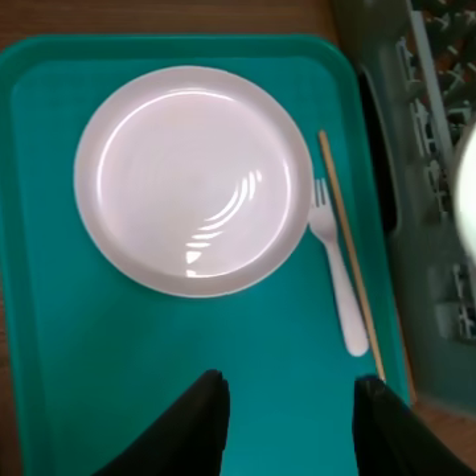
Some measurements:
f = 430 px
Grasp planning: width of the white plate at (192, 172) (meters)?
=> My estimate is 0.185 meters.
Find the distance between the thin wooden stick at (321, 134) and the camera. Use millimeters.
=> It's about 389 millimeters away.
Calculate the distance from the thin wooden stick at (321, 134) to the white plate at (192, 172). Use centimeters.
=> Around 12.1 centimeters, point to point.
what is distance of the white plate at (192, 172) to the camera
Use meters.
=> Estimated at 0.356 meters.
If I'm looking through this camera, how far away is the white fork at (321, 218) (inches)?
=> Estimated at 15.0 inches.
